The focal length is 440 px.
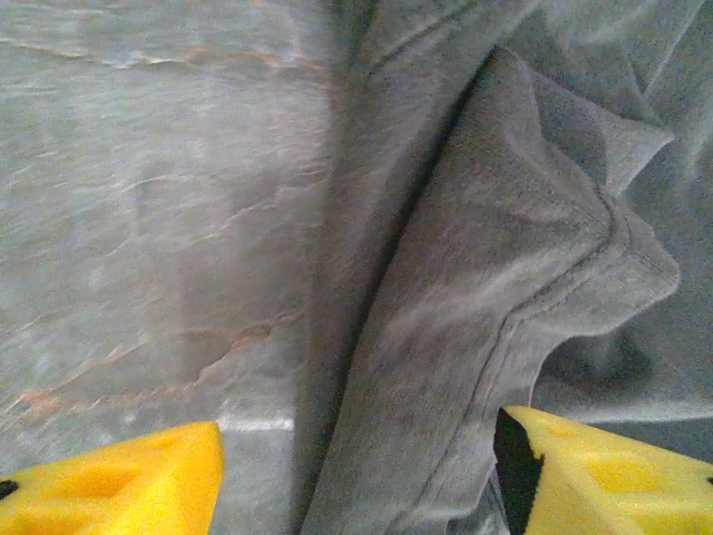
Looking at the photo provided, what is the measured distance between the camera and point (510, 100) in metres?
0.127

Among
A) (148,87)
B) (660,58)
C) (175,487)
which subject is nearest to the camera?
(175,487)

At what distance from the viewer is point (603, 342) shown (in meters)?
0.152

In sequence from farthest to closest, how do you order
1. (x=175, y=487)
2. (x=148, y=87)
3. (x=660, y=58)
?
(x=660, y=58) → (x=148, y=87) → (x=175, y=487)

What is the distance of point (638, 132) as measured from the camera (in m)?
0.139

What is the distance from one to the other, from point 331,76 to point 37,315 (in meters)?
0.108

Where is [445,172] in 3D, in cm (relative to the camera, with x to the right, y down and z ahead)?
(2.8, -2.8, 12.9)

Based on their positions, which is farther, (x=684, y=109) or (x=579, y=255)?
(x=684, y=109)

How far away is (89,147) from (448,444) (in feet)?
0.434

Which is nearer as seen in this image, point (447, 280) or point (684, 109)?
point (447, 280)

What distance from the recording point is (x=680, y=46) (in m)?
0.144

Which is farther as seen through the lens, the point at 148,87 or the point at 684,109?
the point at 684,109

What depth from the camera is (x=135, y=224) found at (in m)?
0.124

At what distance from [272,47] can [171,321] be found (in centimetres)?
8.4

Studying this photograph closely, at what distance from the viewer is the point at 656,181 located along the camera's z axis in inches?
6.00

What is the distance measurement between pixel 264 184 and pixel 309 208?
15 mm

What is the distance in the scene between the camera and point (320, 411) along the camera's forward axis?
0.459 feet

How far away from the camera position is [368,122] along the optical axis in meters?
0.129

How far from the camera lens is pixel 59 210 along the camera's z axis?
0.120 meters

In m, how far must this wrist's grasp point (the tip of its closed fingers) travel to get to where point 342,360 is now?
0.045

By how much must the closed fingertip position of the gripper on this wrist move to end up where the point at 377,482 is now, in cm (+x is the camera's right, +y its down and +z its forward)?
(0.7, 2.9, 3.6)

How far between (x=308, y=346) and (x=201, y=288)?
37mm

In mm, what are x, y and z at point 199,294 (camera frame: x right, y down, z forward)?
(-45, 8, 129)

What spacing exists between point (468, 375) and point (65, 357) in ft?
0.387

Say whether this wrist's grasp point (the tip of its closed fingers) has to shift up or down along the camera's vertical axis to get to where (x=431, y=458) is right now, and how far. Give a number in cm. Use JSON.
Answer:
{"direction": "down", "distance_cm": 2.2}

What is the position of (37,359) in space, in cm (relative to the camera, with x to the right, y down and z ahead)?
(-9.0, 2.6, 12.5)

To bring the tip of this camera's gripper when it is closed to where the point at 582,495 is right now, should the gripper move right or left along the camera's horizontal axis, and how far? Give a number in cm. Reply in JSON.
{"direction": "right", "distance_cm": 3.0}
